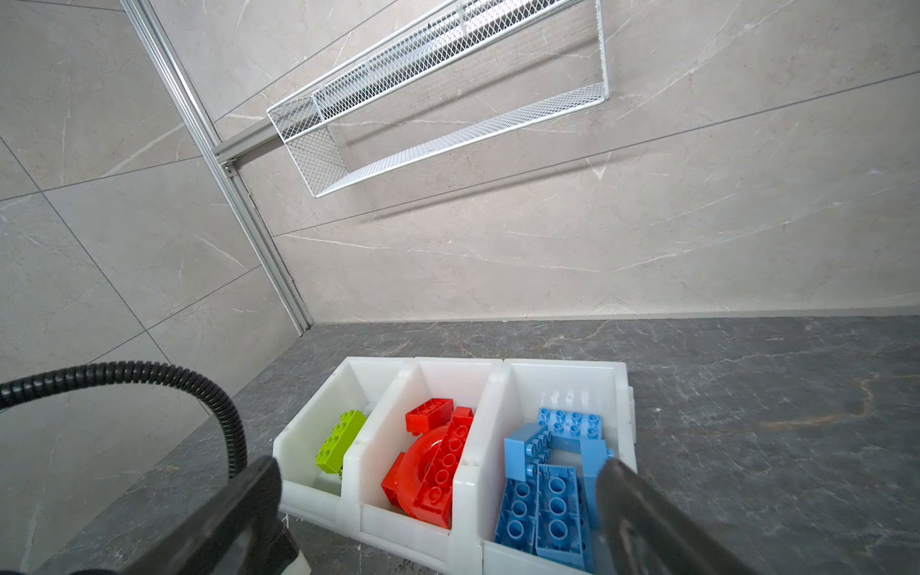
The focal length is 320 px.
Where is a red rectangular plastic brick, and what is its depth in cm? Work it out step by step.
Pixel: (429, 416)
Edge pixels: (406, 426), (453, 404)
Size in the image = sqrt((453 - 406)^2 + (426 - 404)^2) = 52 px
True size: about 6.4 cm
Depth = focal length * true size / size in the image = 320 * 6.4 / 52 = 39.4 cm
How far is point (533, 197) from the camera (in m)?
0.49
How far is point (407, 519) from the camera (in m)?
0.28
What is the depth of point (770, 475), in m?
0.26
